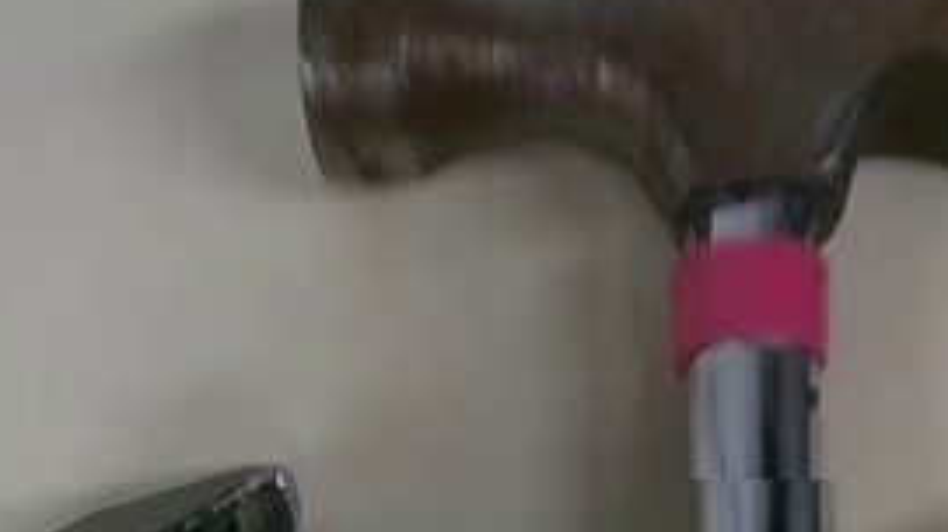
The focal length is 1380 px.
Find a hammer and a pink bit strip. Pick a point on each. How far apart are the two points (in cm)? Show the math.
Hammer: at (729, 64), depth ≈ 10.9 cm
Pink bit strip: at (739, 292), depth ≈ 10.0 cm
Offset in the image plane ≈ 1.9 cm
Depth offset = 10.9 - 10.0 = 0.9 cm
Straight-line distance = sqrt(offset in the image plane^2 + depth offset^2) = sqrt(1.9^2 + 0.9^2) = 2.1 cm
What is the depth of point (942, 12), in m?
0.113
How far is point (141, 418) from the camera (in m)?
0.111
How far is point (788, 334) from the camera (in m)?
0.100
